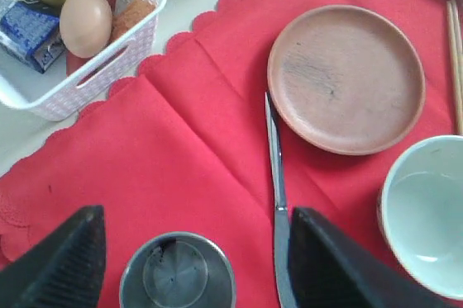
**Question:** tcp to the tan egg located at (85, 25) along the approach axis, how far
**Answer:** 9.0 in.

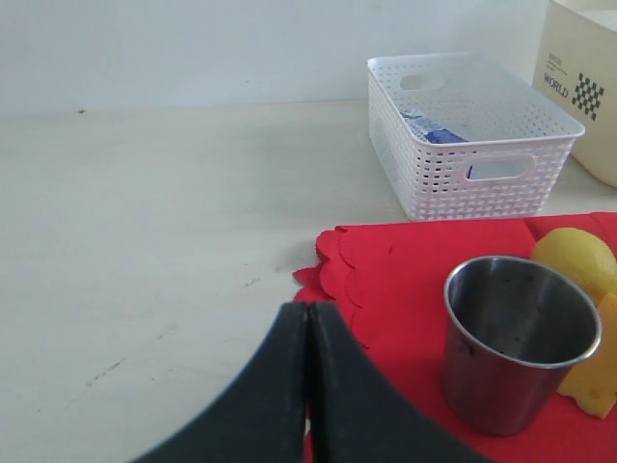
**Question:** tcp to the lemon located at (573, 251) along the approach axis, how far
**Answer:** 7.7 in.

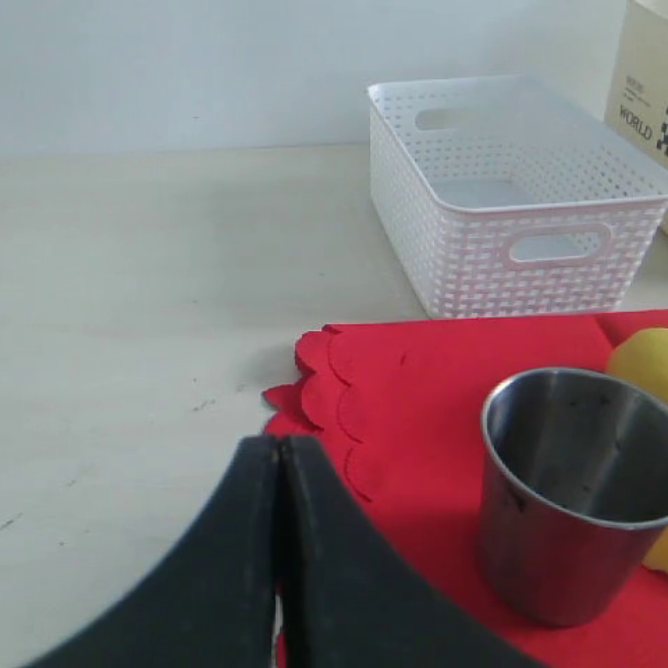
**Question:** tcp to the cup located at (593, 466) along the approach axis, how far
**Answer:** 5.8 in.

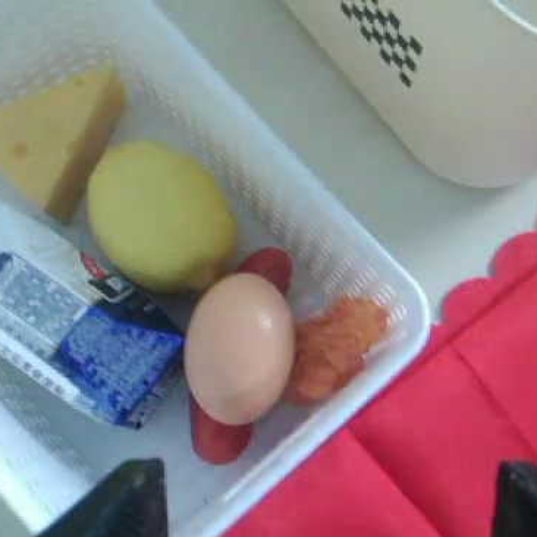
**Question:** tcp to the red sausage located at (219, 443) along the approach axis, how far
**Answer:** 6.1 in.

